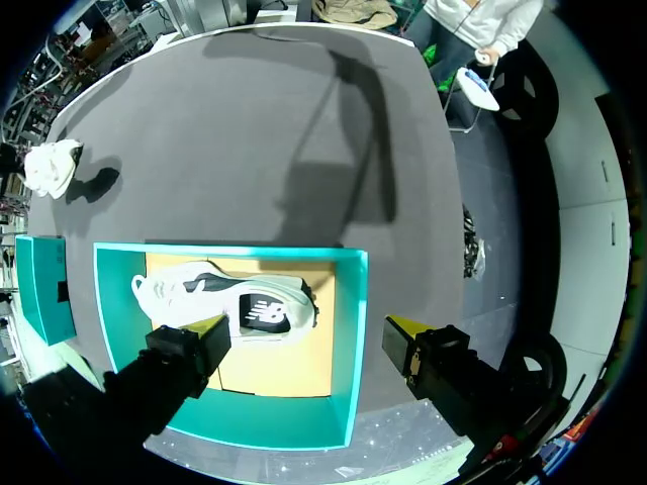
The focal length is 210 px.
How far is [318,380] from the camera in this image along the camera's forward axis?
0.334 meters

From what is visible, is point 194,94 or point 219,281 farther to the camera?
point 194,94

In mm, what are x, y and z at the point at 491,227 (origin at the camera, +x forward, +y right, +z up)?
(1287, 1404, 113)

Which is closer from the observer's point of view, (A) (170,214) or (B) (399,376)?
(A) (170,214)

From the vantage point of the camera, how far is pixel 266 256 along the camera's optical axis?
0.221 meters

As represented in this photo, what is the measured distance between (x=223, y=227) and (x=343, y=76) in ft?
1.323

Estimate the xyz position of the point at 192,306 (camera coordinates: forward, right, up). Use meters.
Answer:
(0.238, -0.163, -0.085)

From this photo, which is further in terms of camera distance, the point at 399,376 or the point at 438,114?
the point at 438,114

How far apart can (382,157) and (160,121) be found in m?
0.485

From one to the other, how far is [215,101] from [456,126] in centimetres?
180.0

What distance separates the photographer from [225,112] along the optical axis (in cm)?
33.9

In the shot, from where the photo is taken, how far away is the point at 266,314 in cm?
28.5

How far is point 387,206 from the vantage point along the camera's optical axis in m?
0.362

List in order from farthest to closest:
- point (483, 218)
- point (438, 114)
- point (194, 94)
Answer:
point (483, 218) > point (438, 114) > point (194, 94)

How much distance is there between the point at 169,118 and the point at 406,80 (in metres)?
0.563

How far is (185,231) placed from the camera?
0.327 meters

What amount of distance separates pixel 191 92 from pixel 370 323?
2.012 feet

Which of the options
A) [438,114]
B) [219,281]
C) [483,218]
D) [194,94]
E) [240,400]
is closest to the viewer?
[219,281]

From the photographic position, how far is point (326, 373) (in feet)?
1.106

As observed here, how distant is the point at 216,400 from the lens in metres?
0.280

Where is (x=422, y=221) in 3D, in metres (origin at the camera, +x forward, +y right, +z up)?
(0.368, 0.199, 0.038)

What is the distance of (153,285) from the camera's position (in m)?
0.252

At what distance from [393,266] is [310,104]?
13.53 inches
